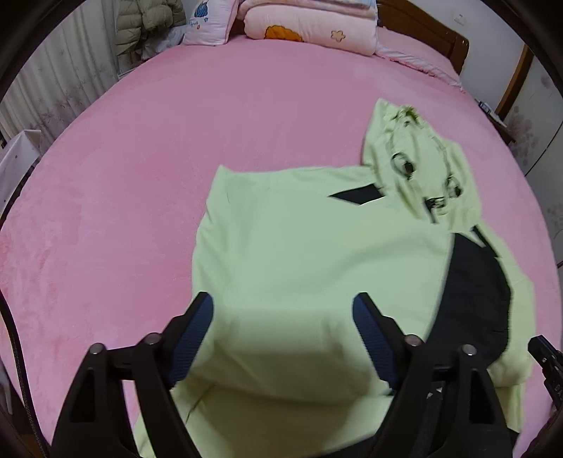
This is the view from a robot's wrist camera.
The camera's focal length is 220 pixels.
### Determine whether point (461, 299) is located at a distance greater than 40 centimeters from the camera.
No.

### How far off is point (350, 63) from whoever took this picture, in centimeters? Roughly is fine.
57 centimeters.

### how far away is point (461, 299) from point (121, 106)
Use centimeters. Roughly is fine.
81 centimeters.

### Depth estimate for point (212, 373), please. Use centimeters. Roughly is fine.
14 centimeters.

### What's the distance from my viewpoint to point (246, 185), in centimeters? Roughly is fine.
25 centimeters.

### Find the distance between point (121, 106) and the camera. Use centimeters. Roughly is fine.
39 centimeters.

